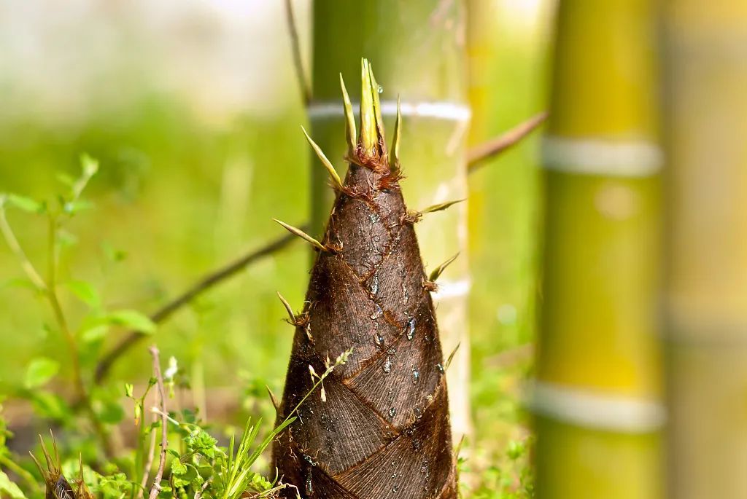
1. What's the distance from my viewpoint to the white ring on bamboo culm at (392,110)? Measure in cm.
70.9 centimeters
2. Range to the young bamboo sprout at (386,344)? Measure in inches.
22.5 inches
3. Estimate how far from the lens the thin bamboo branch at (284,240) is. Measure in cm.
77.3 centimeters
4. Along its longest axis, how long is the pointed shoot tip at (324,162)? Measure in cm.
3.8 centimeters
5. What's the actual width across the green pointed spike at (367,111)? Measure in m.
0.007 meters
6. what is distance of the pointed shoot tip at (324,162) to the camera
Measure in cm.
55.8 centimeters
